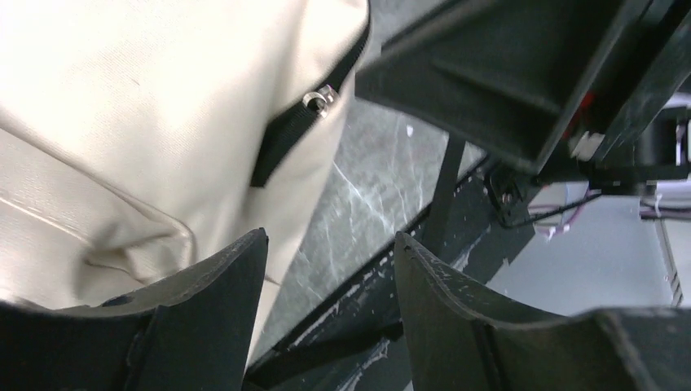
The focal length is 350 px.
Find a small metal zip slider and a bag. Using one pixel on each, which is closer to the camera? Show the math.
Small metal zip slider: at (318, 101), depth: about 17.1 cm
Bag: at (176, 99), depth: about 13.6 cm
Depths: 13.6 < 17.1
Closer to the camera: bag
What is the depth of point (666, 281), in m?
0.694
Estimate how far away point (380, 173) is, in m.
0.323
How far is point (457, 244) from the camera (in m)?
0.372
